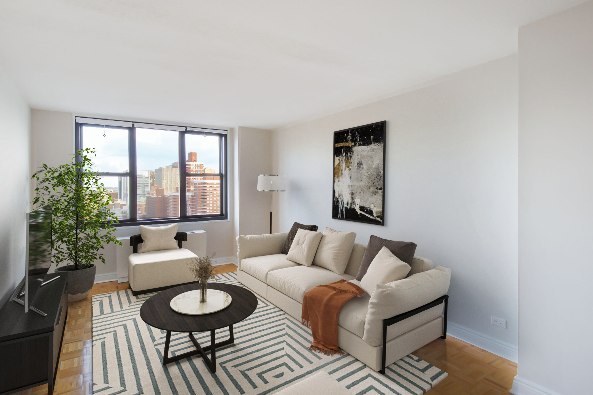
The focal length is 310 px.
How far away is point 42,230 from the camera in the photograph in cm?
273

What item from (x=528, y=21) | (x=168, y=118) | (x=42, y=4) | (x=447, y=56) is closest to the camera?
(x=42, y=4)

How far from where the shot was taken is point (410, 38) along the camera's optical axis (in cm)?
239

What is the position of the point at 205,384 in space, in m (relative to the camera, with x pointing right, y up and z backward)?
(-0.68, -1.39, -2.31)

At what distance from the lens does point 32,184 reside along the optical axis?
4.18 meters

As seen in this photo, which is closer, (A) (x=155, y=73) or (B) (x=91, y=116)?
(A) (x=155, y=73)

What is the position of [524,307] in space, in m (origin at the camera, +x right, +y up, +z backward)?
(1.61, -0.78, -2.31)

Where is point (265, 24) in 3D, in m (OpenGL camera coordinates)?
(-0.22, 1.19, -2.14)

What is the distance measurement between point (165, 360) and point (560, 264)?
9.72 feet

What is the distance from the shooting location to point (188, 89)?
352 centimetres

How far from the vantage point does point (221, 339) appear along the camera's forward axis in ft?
9.69

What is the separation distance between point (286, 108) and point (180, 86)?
154 centimetres

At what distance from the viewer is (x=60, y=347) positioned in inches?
110

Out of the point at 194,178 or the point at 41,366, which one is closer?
the point at 41,366

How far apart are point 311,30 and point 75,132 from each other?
4.18 m

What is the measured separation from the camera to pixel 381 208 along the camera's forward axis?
387 centimetres

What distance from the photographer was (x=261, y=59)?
2.74 m

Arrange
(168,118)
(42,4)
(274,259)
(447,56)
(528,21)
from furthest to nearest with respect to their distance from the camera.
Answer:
(168,118) → (274,259) → (447,56) → (528,21) → (42,4)

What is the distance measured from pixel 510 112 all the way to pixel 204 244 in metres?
4.48

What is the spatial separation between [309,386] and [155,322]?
132cm

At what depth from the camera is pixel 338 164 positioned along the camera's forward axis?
4481 mm

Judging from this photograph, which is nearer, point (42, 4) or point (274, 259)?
point (42, 4)

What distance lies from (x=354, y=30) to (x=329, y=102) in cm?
190
